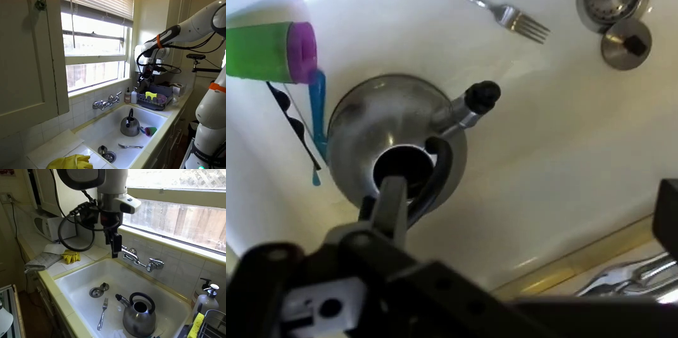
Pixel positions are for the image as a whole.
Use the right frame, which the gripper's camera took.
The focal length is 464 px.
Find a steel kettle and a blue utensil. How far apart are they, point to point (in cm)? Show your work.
Steel kettle: pixel (362, 121), depth: about 58.6 cm
Blue utensil: pixel (317, 107), depth: about 64.0 cm
Gap across the image: about 7.5 cm
Depth gap = 64.0 - 58.6 = 5.4 cm
Total distance = sqrt(gap across the image^2 + depth gap^2) = sqrt(7.5^2 + 5.4^2) = 9.2 cm
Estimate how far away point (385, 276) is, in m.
0.098
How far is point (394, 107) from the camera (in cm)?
59.3
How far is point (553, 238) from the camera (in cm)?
62.7
